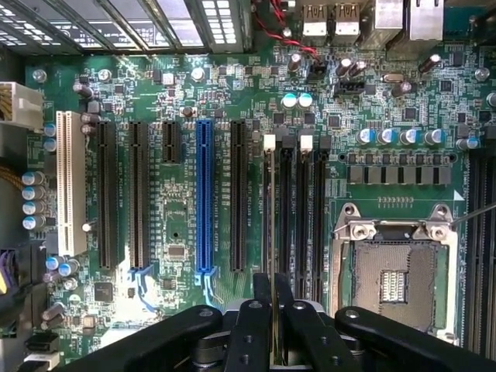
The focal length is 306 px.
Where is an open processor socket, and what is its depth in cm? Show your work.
Pixel: (395, 271)
Opposite edges: (332, 273), (456, 273)
Span in pixels = 456 − 332 = 124 px
Real span ≈ 7.6 cm
Distance = focal length × real span ÷ span in pixels = 306 × 7.6 ÷ 124 = 18.8 cm
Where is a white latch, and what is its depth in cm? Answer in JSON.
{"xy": [270, 142], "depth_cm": 16.9}
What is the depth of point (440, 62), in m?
0.181
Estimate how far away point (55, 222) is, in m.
0.194
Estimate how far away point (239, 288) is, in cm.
19.2
